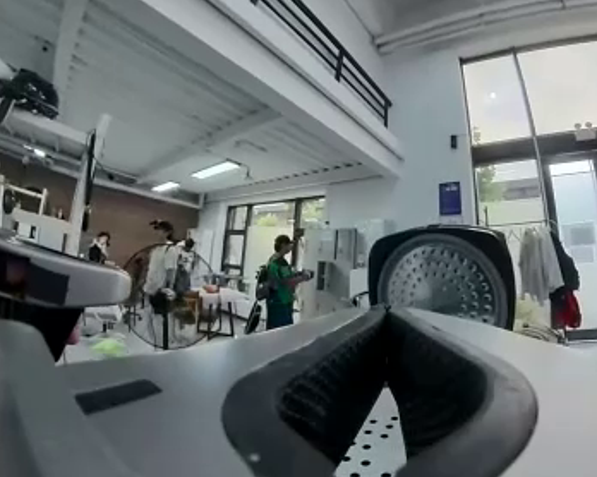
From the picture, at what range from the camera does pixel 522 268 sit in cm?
223.4

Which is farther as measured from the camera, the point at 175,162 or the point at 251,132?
the point at 175,162

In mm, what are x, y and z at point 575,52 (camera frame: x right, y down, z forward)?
(3863, -2645, 1679)

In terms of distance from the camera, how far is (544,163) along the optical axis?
7.201 feet

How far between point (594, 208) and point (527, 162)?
107.6 cm

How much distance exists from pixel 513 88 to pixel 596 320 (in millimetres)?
3417

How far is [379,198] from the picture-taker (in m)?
3.640

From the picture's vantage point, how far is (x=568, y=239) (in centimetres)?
201.2

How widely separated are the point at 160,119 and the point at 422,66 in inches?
155.80

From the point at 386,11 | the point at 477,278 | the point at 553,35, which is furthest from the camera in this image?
the point at 386,11

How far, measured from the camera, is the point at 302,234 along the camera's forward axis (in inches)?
195.08

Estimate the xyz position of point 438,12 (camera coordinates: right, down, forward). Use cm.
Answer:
(213.1, -386.9, 293.2)

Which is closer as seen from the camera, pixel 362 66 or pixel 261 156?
pixel 362 66

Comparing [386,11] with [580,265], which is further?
[386,11]

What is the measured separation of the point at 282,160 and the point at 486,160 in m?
3.082

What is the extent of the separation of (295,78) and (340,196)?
2404 millimetres

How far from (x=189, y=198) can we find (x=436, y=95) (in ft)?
20.011

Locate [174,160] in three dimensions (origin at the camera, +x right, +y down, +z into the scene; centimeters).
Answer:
(-202.4, -114.2, 410.8)

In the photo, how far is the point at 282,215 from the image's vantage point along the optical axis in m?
5.507

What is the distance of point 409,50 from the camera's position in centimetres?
346.0

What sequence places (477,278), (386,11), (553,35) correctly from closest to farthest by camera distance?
(477,278)
(553,35)
(386,11)

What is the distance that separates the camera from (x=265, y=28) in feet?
5.200

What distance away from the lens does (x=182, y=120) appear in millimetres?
3081
